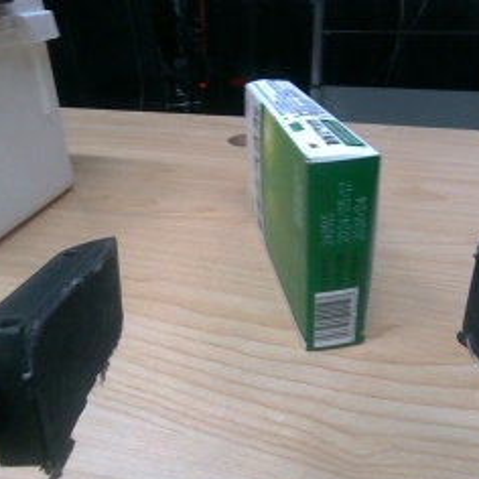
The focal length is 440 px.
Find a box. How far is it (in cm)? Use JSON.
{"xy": [313, 163], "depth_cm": 15.5}
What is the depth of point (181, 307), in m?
0.231
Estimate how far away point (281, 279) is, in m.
0.236
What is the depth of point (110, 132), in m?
0.510
